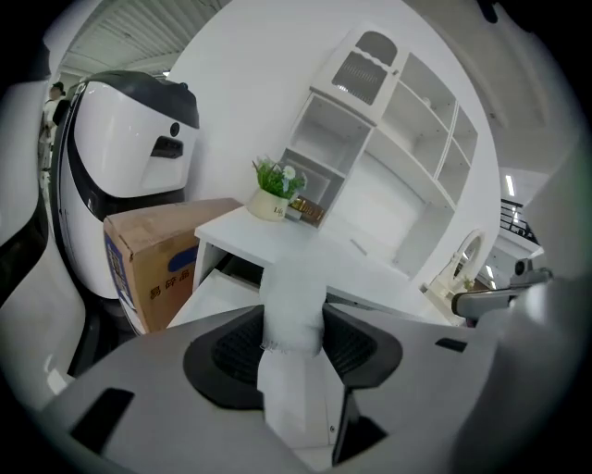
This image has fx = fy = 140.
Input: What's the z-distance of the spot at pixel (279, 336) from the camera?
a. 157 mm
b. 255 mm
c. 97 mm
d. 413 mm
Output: c.
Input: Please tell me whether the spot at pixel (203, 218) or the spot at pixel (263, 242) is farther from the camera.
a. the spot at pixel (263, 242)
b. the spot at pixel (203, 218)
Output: b.
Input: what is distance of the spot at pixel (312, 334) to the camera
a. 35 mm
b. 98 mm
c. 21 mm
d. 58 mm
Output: b.
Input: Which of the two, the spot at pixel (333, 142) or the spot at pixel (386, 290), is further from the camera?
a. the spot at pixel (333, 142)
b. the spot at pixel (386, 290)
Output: a.
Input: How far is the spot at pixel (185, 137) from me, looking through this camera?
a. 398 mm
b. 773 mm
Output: a.
